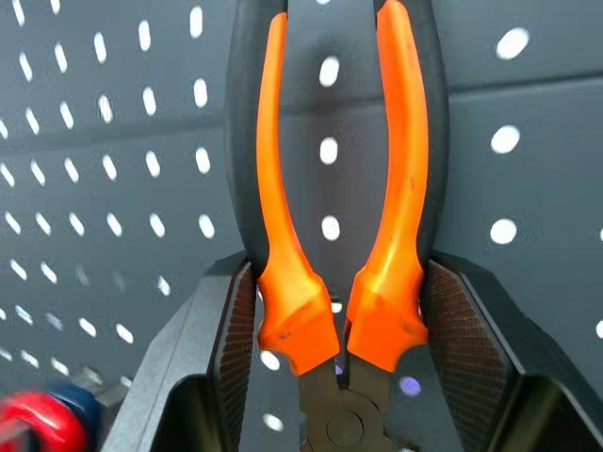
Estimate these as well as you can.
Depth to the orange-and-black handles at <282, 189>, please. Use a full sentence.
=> Judging by eye, the orange-and-black handles at <282, 189> are 3.2 in from the camera.
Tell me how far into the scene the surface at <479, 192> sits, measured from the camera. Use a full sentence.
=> Judging by eye, the surface at <479, 192> is 4.0 in from the camera.
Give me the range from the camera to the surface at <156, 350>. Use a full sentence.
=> The z-distance from the camera to the surface at <156, 350> is 2.5 in.
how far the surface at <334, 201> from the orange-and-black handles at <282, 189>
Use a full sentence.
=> Going straight from the surface at <334, 201> to the orange-and-black handles at <282, 189> covers 1.6 in.
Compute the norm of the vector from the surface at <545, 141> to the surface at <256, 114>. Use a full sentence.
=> The distance of the surface at <545, 141> from the surface at <256, 114> is about 2.9 in.
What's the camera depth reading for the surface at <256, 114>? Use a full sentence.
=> Seen from the camera, the surface at <256, 114> lies at a depth of 3.0 in.
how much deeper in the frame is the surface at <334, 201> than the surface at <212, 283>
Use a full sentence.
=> Relative to the camera, the surface at <334, 201> is deeper than the surface at <212, 283> by 1.6 in.
